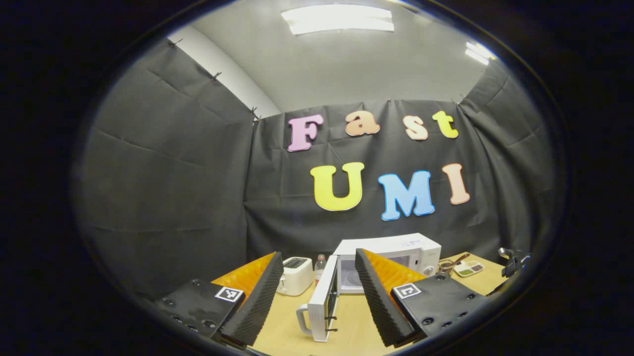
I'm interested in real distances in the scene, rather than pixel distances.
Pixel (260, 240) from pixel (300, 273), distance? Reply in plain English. distance from pixel (260, 240) to pixel (300, 273) is roughly 19.9 in
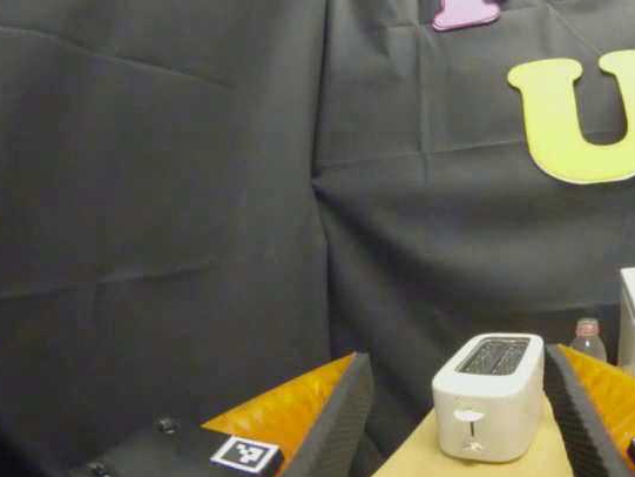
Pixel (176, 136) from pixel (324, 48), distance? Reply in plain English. distance from pixel (176, 136) to pixel (324, 48) is roughly 23.3 in
